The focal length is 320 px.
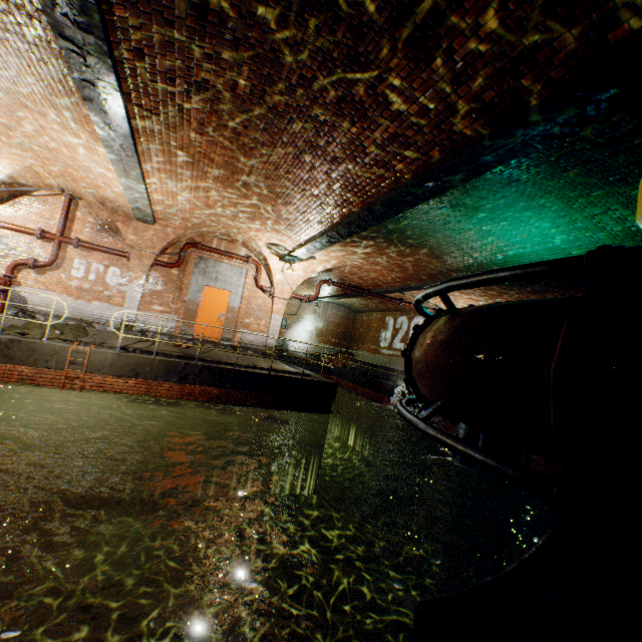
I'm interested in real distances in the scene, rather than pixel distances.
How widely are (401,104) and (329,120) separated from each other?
118cm

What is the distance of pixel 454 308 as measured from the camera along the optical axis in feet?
8.38

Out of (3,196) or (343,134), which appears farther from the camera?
(3,196)

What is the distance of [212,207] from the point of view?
9.48 metres

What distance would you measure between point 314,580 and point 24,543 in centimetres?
748

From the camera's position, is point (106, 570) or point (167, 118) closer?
point (167, 118)

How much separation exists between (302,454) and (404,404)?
9.99 m

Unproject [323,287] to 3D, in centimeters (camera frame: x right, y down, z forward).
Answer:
(15, -196, 1870)

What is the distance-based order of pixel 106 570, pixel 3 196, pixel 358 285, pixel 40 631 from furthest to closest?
pixel 358 285, pixel 3 196, pixel 106 570, pixel 40 631

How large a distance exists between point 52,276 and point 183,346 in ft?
15.5

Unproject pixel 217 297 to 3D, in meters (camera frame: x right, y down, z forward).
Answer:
(-4.15, -0.94, 12.84)

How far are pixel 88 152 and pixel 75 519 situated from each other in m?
9.48

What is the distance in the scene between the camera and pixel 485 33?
3.14 metres

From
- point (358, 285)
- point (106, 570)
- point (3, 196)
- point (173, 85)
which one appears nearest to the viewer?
point (173, 85)

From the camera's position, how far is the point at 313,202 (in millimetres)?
7543

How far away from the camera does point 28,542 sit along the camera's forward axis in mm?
7992

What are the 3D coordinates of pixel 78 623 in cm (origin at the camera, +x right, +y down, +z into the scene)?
(-507, 633, 672)

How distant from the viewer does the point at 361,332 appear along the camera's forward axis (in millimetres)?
25156

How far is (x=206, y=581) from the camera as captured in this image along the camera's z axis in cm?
831

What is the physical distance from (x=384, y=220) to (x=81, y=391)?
9460 millimetres

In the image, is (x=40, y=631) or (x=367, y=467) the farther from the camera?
(x=367, y=467)

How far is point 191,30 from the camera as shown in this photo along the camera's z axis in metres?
3.68

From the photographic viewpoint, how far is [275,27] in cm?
359
